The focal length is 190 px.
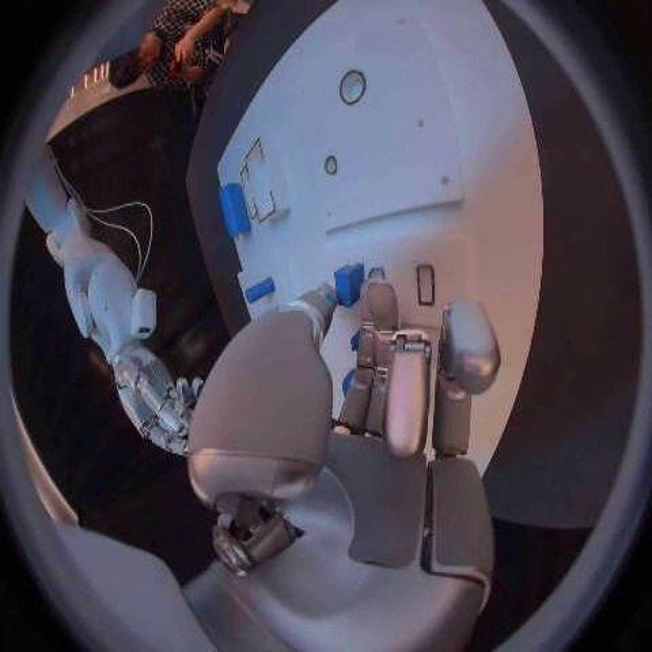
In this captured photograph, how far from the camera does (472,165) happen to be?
0.240 feet

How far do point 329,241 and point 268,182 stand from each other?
0.08 metres

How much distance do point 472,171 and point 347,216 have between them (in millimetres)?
93

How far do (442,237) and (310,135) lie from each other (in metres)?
0.12

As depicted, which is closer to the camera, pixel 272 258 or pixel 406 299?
pixel 406 299

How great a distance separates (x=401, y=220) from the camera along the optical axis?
11.4 cm

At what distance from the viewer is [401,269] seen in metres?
0.12

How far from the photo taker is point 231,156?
20.7 cm

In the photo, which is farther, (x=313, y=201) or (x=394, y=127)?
(x=313, y=201)

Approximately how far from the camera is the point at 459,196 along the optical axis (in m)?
0.08

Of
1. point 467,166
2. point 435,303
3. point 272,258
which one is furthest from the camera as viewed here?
point 272,258

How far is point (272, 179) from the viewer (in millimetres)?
158

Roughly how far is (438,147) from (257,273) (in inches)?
9.98

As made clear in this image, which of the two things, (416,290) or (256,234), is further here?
(256,234)

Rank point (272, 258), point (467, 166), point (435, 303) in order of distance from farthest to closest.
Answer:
1. point (272, 258)
2. point (435, 303)
3. point (467, 166)

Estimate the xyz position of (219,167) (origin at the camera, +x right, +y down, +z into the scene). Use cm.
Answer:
(-18.8, -21.8, 24.1)

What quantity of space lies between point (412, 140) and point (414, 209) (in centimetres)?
3.7

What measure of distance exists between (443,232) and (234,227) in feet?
0.79

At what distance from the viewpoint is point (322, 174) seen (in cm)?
13.4

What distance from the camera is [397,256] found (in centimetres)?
12.3

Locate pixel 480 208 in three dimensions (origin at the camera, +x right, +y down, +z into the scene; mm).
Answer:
(91, -56, 79)

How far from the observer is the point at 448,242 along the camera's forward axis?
0.321 ft

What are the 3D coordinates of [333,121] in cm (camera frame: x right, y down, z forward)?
(0.4, -12.6, 10.9)
